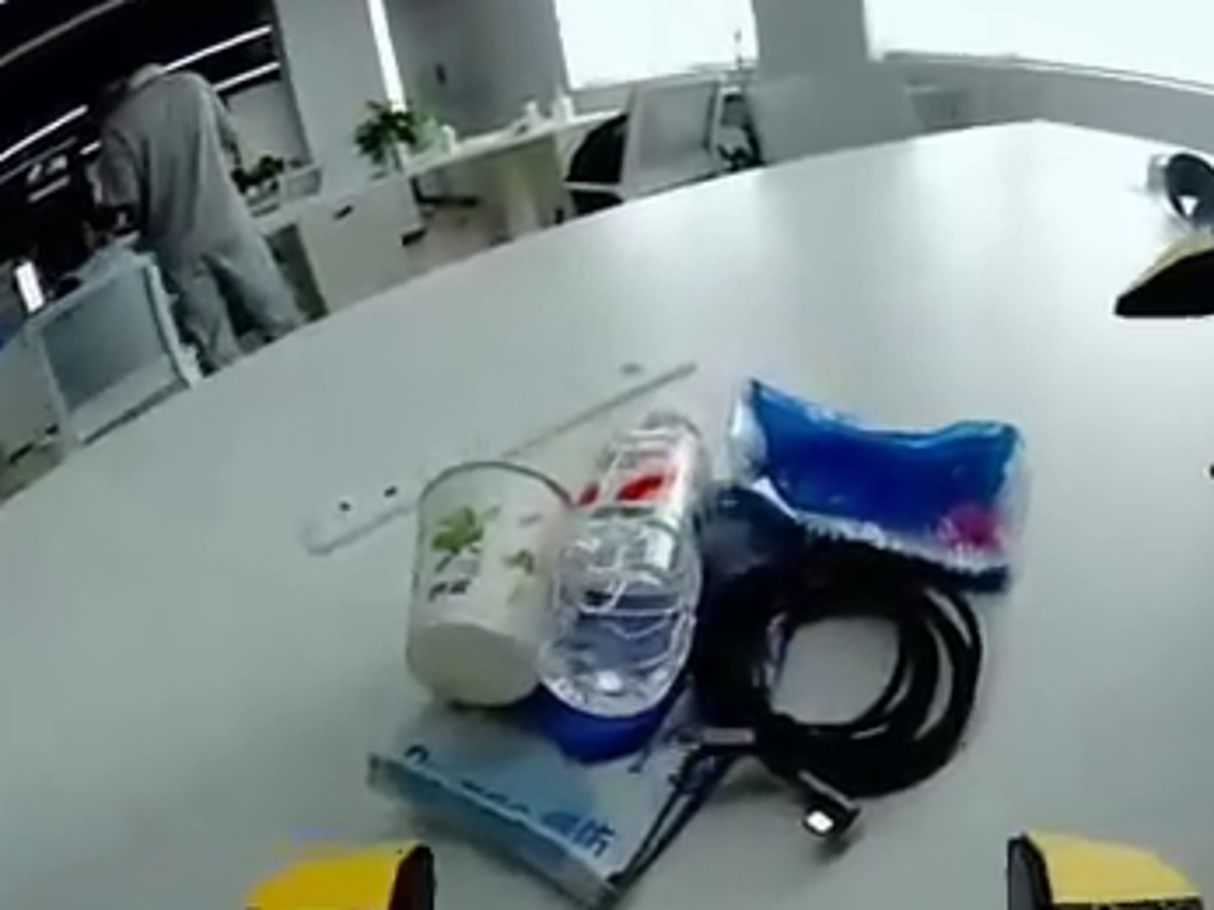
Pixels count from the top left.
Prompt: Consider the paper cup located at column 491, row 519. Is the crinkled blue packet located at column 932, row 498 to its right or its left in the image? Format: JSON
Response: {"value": "right"}

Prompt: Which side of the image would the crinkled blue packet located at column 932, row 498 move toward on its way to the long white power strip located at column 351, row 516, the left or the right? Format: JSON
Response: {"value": "left"}

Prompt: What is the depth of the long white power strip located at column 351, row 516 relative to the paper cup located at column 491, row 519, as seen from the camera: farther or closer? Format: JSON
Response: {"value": "farther"}

